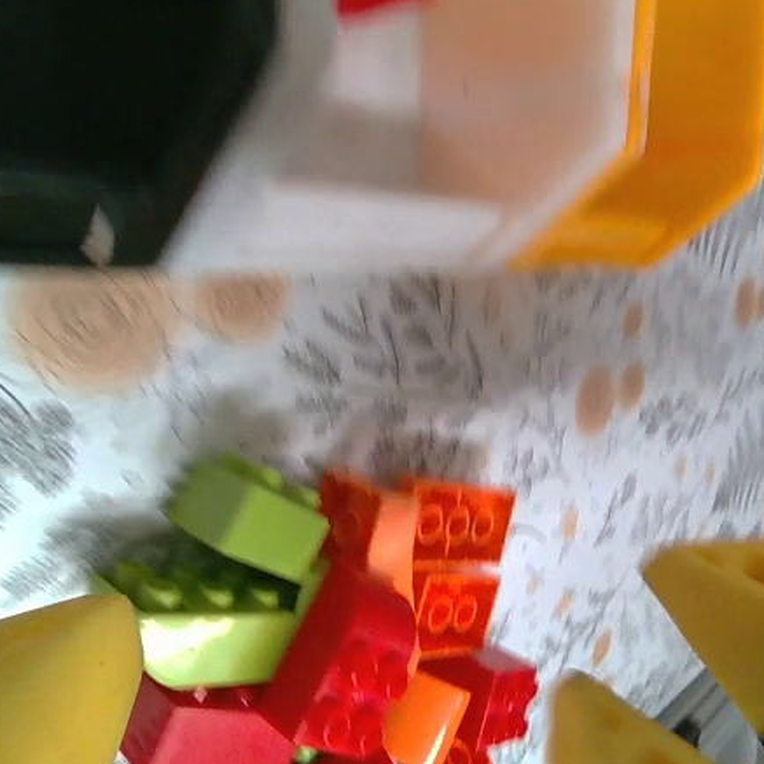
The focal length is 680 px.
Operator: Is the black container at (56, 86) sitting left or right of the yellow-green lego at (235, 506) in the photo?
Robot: Left
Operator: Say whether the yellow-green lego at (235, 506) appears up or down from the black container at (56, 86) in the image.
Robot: Down
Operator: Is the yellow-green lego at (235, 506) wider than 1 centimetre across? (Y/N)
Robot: Y
